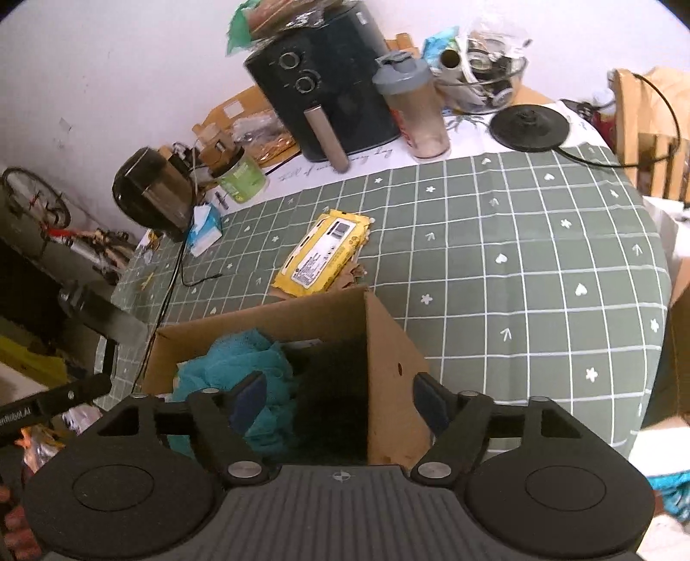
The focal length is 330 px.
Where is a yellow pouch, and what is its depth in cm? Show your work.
Pixel: (310, 269)
Edges: (290, 294), (354, 214)
Apparent size = sqrt((354 - 290)**2 + (294 - 214)**2) = 102 px
Physical size ~ 15.1 cm
Depth = focal length * physical size / apparent size = 330 * 15.1 / 102 = 48.9 cm
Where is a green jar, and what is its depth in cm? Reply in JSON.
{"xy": [240, 178], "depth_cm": 66.0}
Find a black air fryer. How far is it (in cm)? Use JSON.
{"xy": [324, 67], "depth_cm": 44.6}
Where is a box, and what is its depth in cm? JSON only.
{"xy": [399, 437], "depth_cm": 19.9}
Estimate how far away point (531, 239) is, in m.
0.356
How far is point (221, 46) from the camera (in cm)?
71.7
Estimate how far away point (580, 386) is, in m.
0.253
